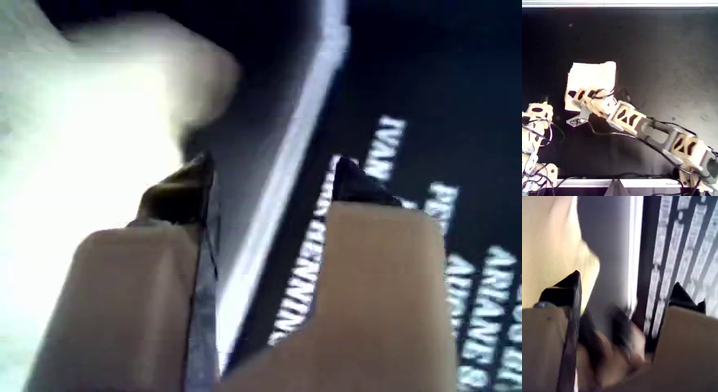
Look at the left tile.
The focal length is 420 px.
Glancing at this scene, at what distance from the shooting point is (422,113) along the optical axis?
53.1 cm

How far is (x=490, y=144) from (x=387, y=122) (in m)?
0.13

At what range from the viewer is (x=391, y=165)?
524mm

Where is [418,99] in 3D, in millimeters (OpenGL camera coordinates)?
(194, 146, -536)

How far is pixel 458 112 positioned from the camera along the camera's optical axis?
52.6 cm

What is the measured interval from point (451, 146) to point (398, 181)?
0.261ft

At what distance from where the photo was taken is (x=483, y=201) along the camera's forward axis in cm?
49.8

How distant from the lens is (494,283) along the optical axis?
47.4 centimetres

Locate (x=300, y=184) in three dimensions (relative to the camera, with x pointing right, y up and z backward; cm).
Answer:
(4.1, 3.5, -53.3)

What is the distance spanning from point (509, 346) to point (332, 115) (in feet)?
1.12

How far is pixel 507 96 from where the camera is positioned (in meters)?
0.53

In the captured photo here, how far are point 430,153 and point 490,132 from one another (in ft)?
0.26

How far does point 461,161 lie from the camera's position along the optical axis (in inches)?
20.18

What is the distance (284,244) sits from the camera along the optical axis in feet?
1.71

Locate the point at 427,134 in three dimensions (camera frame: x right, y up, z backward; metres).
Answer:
(0.201, 0.099, -0.525)

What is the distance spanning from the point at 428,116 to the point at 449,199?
0.11m

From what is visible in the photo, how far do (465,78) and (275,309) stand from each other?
0.38 m

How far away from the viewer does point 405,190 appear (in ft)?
1.69
